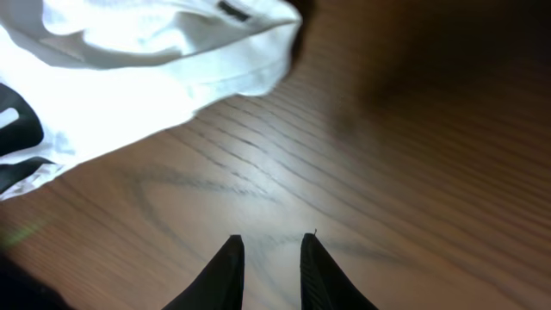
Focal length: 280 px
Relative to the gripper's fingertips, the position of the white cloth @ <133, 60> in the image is higher.
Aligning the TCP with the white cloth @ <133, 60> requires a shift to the left.
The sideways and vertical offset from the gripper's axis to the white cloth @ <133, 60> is 7.3 cm to the left and 5.5 cm up.
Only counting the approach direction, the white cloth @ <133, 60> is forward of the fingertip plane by 7.9 cm.
